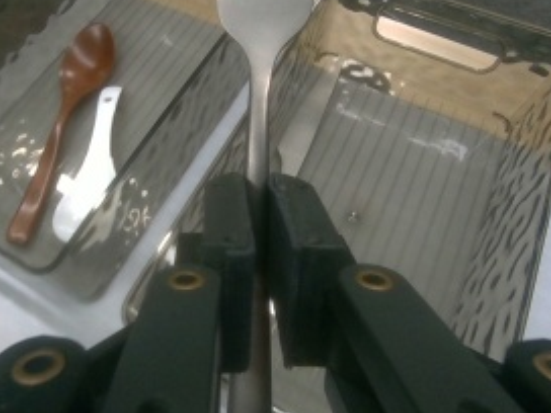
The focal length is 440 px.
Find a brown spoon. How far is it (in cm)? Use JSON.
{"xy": [63, 118], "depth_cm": 31.8}
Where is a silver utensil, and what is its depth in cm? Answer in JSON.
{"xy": [266, 1], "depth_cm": 9.1}
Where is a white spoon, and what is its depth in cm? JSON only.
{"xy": [86, 173], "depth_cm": 29.5}
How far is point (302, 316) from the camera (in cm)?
7.5
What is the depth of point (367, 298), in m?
0.065
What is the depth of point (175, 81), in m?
0.344
